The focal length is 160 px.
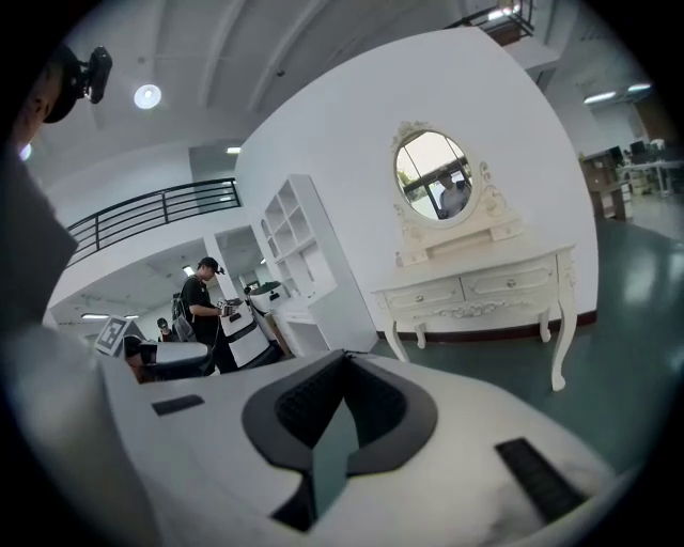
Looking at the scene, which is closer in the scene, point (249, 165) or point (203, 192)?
point (249, 165)

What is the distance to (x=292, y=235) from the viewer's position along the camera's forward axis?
6.366 ft

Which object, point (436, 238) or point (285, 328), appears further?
point (285, 328)

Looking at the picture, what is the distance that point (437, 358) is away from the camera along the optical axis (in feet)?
3.511

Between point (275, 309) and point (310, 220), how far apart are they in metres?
1.079

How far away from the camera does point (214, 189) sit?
2.707 meters

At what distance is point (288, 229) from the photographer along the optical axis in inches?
71.85

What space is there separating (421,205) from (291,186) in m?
1.188

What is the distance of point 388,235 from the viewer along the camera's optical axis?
1.224 metres

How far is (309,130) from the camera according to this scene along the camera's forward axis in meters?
1.276

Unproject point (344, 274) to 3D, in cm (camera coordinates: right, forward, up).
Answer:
(1.0, 154.2, -3.6)

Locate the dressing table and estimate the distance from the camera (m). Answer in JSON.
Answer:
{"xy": [481, 283], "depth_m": 0.539}

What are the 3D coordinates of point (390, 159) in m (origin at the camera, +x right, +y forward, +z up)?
(0.310, 0.919, 0.730)

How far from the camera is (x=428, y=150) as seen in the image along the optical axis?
78.5 centimetres

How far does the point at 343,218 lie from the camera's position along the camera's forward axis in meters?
1.446

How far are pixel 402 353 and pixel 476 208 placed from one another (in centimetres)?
99.1

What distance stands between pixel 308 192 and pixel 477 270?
147.1cm
